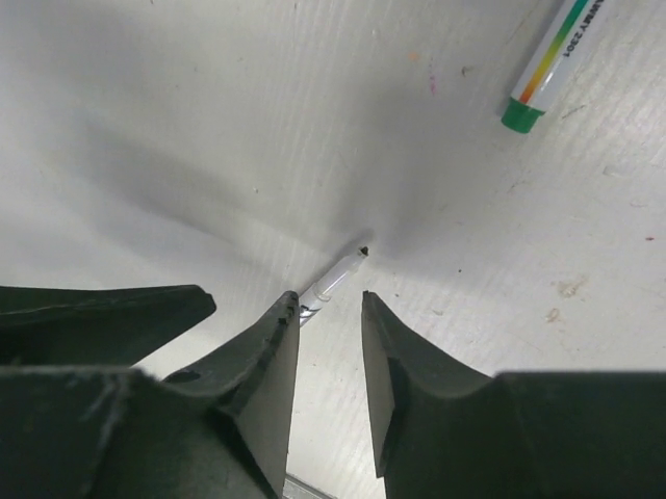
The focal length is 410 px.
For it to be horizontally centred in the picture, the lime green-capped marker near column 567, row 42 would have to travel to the left.
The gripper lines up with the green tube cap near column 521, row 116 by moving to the right.
